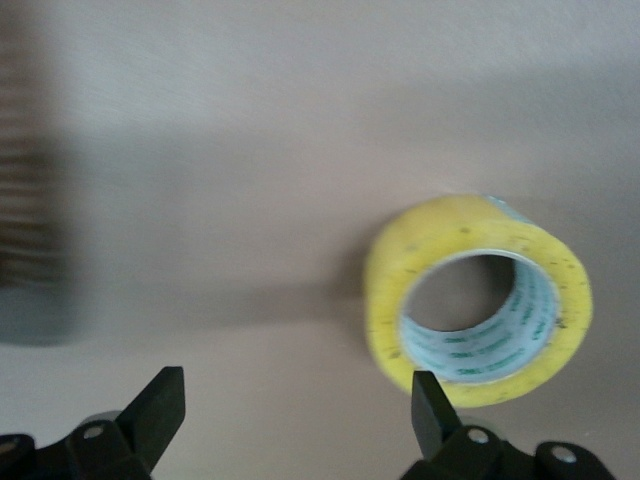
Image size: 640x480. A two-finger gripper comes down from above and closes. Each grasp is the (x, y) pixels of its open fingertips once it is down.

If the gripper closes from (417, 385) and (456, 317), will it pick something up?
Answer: Yes

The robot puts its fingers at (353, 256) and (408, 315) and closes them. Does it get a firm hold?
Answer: No

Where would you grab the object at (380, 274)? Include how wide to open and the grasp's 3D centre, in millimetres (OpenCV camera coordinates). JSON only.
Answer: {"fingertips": [[498, 272], [572, 234]], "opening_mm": 43, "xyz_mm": [117, 6, 213]}

